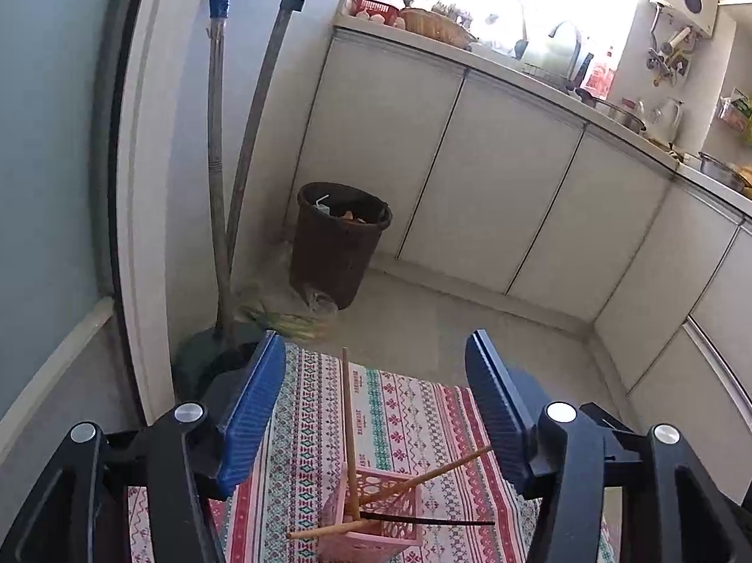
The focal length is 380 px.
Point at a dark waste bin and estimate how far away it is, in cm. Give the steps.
Location: (332, 247)
Endpoints: (296, 226), (370, 258)
Span in pixels = √((370 − 296)² + (258 − 226)²) = 81 px
Real span ≈ 21.4 cm
Depth = focal length × real span ÷ span in pixels = 380 × 21.4 ÷ 81 = 100.4 cm
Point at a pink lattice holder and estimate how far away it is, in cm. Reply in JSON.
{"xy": [372, 547], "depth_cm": 25.8}
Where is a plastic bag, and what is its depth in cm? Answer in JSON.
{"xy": [266, 300], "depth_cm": 96.9}
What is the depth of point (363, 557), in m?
0.276
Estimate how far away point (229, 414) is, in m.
0.081
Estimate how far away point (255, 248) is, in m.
1.016
